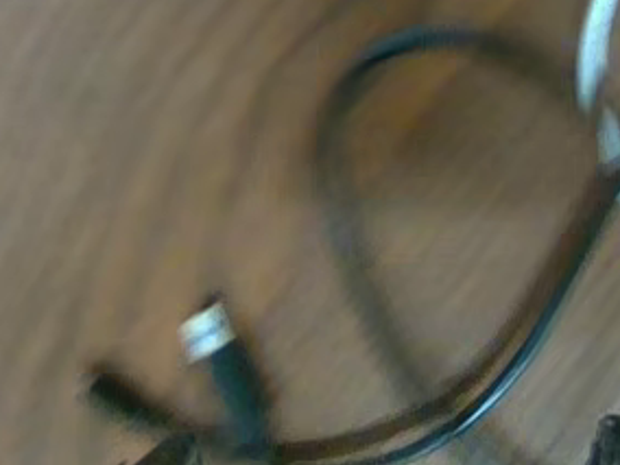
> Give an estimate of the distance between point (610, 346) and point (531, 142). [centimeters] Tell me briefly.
It comes to 5.8 cm.
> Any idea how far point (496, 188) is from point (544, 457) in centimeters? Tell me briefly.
7.3 cm or so.
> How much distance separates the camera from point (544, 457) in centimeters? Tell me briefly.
That's 18.3 cm.
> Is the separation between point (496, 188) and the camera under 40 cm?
yep
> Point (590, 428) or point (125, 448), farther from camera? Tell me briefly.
Point (125, 448), it's more distant.
